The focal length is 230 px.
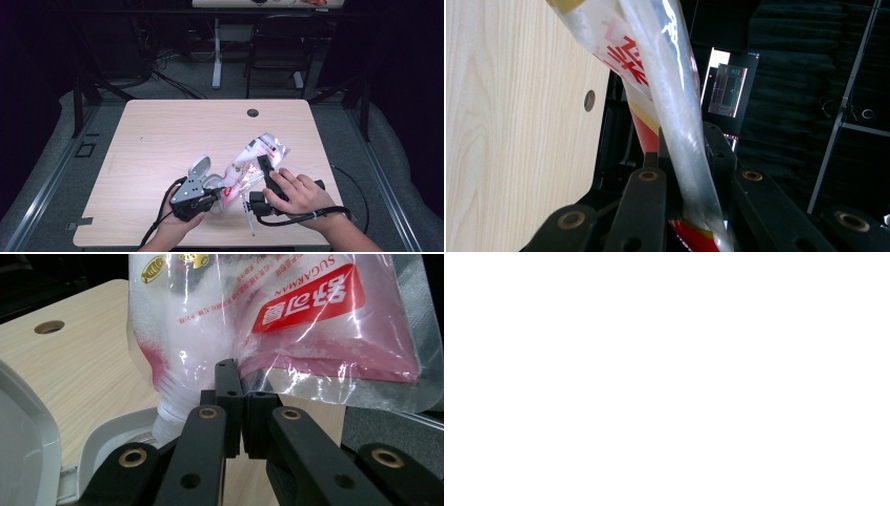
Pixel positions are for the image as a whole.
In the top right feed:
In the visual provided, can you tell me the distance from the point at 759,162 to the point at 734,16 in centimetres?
119.6

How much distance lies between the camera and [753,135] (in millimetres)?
1952

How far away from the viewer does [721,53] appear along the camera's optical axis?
158.6 centimetres

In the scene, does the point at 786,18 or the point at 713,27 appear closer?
the point at 713,27

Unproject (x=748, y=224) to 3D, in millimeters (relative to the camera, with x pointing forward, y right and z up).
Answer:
(59, 21, -26)

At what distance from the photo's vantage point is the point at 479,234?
11.37 inches

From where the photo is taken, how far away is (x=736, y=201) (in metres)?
0.07

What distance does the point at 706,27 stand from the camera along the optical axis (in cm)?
158.3

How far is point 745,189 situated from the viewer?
64mm

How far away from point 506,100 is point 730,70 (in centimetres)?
150.7

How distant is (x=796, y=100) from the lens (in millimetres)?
1859

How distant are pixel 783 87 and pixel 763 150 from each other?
21.61 inches

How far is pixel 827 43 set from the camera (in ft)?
5.80

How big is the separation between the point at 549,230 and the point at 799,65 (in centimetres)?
213.0

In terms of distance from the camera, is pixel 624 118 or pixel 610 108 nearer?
pixel 610 108

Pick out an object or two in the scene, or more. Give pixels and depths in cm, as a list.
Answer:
- pouch [656, 57]: 6.6 cm

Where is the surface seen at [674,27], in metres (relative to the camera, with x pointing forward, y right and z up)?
(0.066, 0.002, 0.029)
